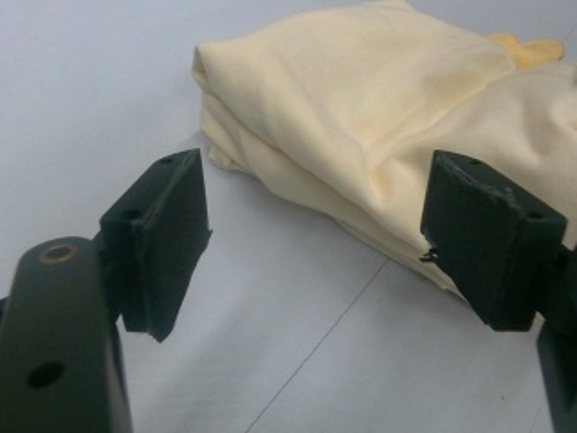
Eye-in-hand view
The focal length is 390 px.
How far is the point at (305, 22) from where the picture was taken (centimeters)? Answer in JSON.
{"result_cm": 18.7}
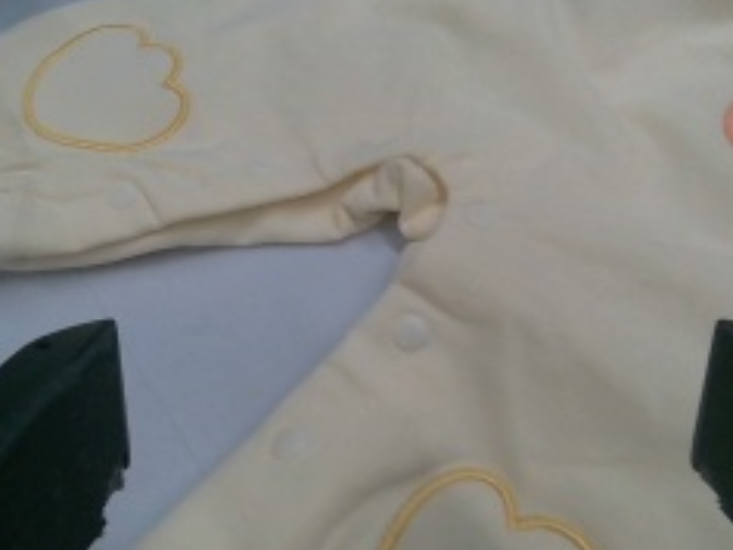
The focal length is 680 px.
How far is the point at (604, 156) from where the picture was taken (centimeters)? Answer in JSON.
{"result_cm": 22.0}
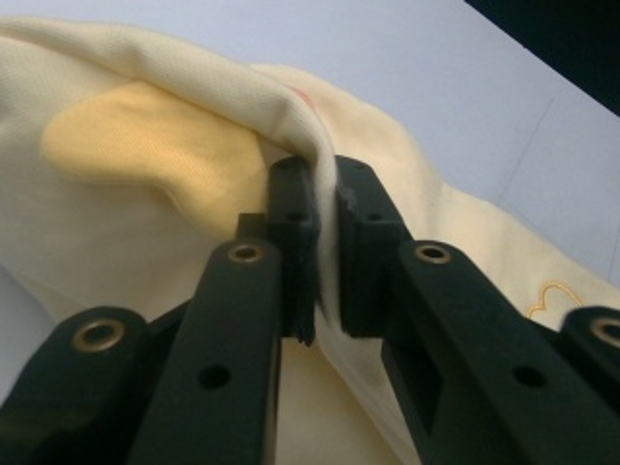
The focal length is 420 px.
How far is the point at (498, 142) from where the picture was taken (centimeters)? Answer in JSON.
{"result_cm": 33.6}
